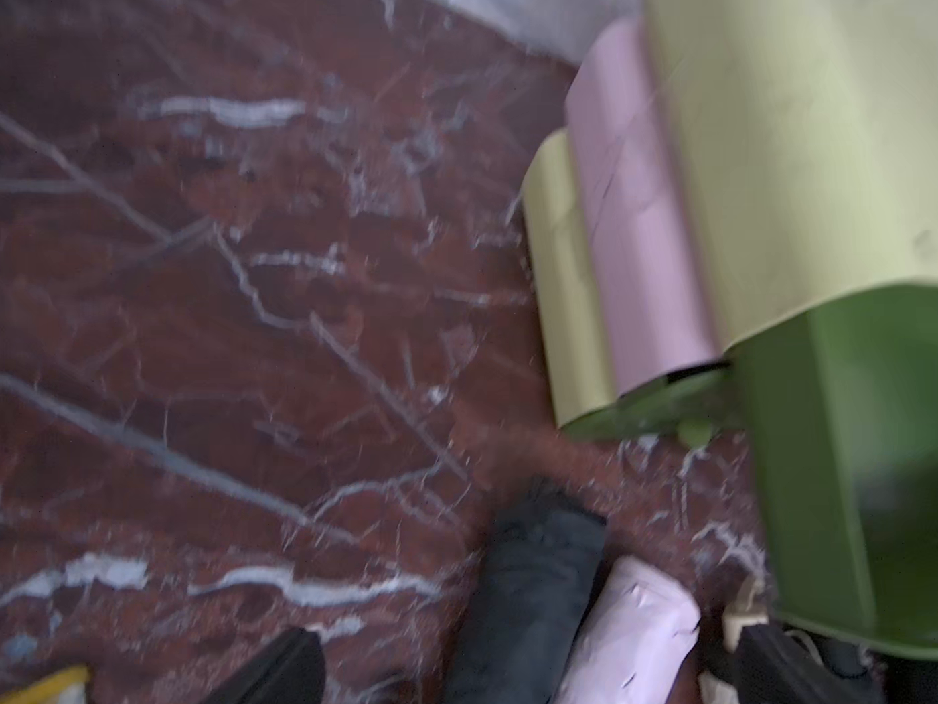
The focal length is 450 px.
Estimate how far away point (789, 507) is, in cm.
16.9
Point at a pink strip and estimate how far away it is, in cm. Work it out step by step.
Location: (639, 236)
Opposite edges: (593, 46), (669, 372)
Apparent span = sqrt((669 - 593)^2 + (372 - 46)^2) = 335 px
Physical span ≈ 18.2 cm
Depth = focal length * physical span / apparent span = 450 * 18.2 / 335 = 24.4 cm
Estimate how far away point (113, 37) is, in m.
0.290
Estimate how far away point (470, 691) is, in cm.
23.0
